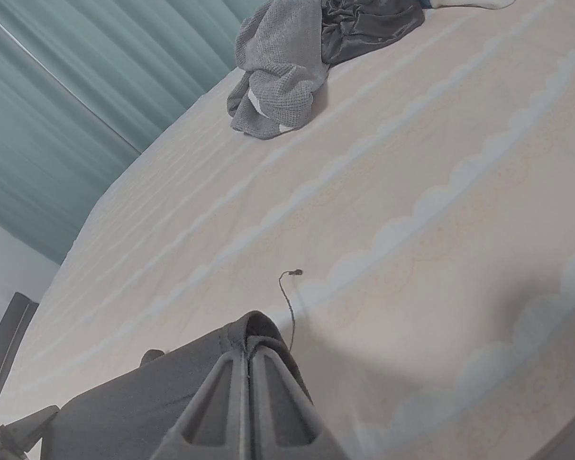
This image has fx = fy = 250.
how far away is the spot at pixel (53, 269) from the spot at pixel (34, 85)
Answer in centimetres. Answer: 173.9 centimetres.
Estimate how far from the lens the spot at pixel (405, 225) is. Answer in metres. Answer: 0.127 metres.
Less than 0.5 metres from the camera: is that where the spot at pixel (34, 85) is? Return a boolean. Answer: False
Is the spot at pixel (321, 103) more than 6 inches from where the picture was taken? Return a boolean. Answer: True
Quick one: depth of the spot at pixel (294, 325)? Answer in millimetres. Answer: 128 millimetres.
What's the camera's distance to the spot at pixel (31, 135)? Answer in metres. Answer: 1.010 metres.
